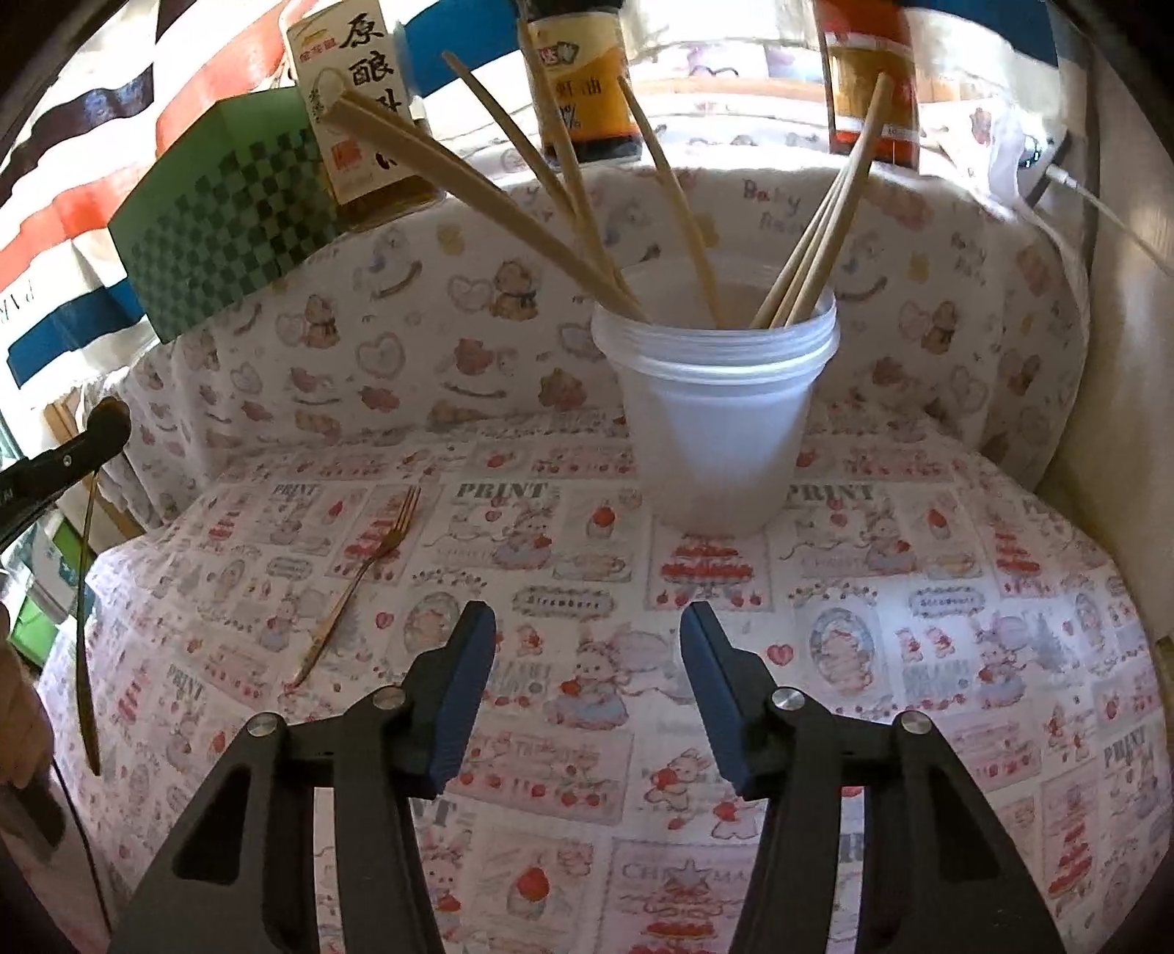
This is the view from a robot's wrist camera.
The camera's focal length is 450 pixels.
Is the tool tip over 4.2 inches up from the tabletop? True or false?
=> False
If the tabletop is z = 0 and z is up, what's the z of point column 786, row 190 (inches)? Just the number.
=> 5.3
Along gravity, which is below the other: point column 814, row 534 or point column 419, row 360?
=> point column 814, row 534
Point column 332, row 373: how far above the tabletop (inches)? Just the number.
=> 2.5
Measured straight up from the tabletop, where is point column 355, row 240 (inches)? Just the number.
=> 5.7
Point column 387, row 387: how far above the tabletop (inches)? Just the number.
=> 1.7
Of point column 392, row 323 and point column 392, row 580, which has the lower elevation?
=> point column 392, row 580
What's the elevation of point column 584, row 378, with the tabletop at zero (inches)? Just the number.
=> 1.0
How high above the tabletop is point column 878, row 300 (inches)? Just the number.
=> 3.0
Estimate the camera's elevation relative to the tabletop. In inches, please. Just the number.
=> 6.4
